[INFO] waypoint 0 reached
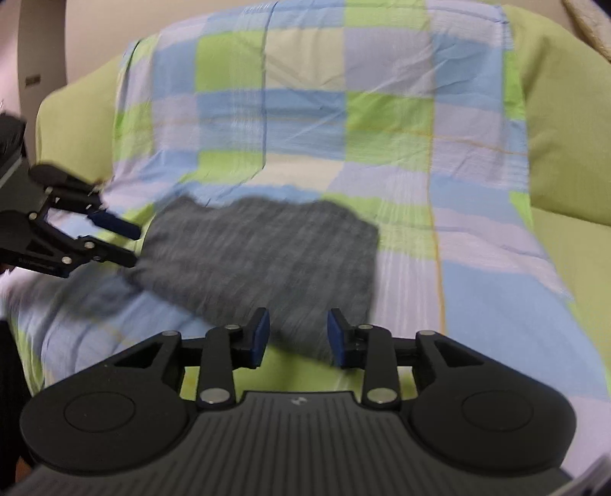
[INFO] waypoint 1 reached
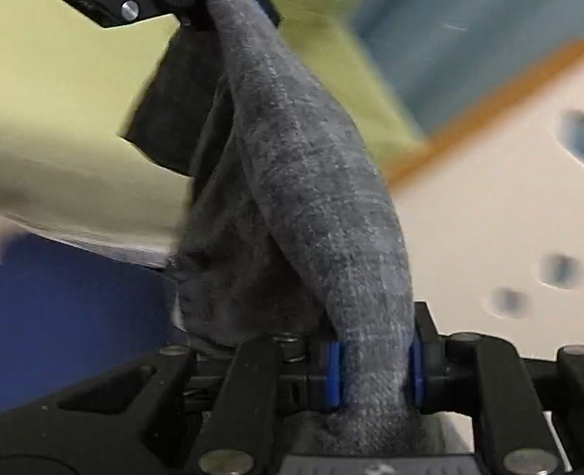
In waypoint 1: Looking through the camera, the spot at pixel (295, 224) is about 0.115 metres away.
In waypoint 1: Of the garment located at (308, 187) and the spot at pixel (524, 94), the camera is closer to the garment located at (308, 187).
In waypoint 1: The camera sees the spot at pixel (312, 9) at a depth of 1.042 metres.
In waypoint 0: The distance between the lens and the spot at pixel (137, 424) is 0.044 metres.
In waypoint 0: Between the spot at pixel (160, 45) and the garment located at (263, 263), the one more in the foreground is the garment located at (263, 263).
